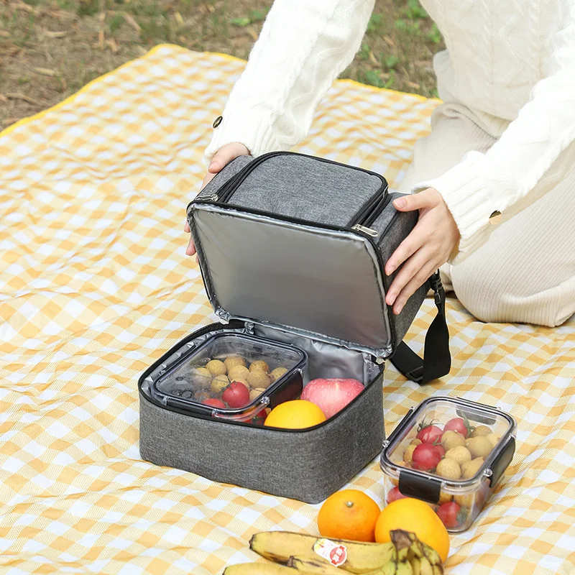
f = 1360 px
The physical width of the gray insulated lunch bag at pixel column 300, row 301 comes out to 264 millimeters.
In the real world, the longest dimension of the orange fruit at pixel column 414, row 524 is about 69 millimeters.
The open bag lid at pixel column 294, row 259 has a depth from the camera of 1446 millimeters.
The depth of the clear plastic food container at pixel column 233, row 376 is 1480 millimeters.
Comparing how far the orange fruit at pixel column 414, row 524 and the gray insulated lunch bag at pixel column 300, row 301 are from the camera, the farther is the gray insulated lunch bag.
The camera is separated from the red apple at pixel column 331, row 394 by 1457 millimeters.
